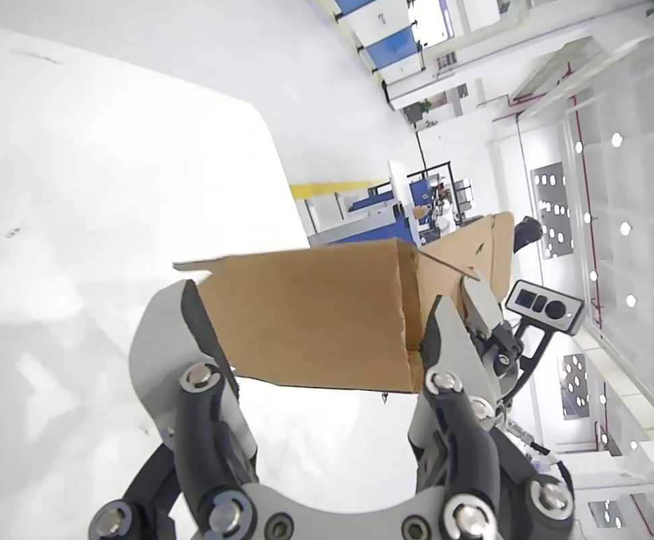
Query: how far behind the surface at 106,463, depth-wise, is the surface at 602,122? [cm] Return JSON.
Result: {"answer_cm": 715.9}
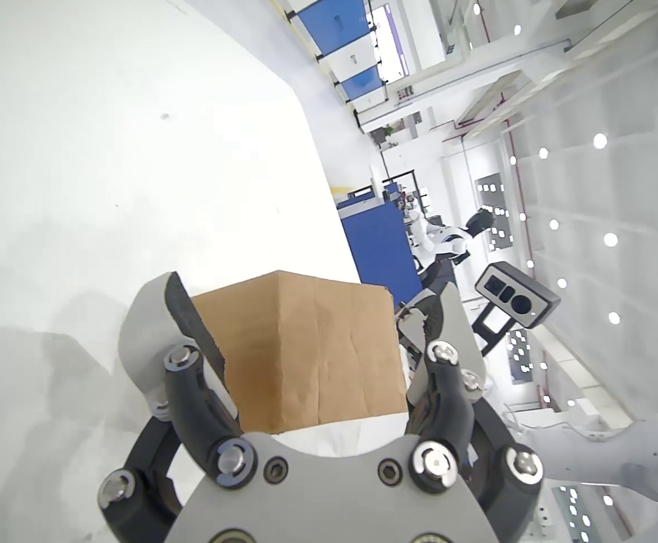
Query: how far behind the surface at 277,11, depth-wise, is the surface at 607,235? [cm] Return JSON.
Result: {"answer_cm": 302.0}
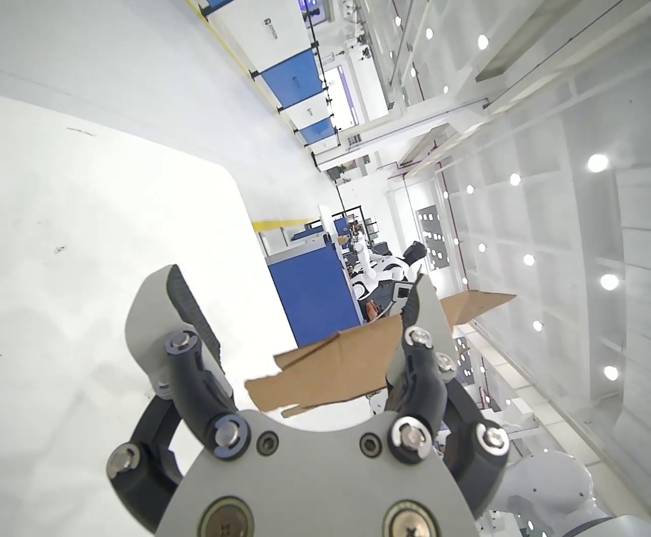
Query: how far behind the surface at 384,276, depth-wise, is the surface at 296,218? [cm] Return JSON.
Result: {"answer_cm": 147.0}
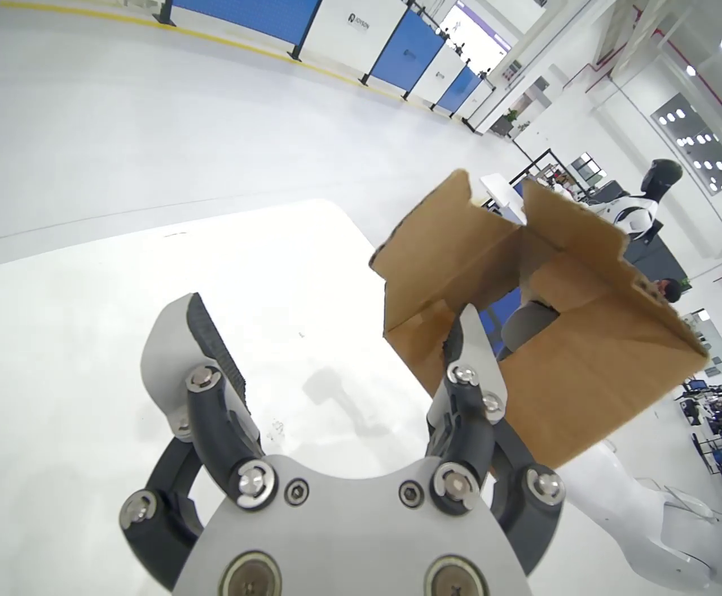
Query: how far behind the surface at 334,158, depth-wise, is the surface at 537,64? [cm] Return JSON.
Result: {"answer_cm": 305.6}
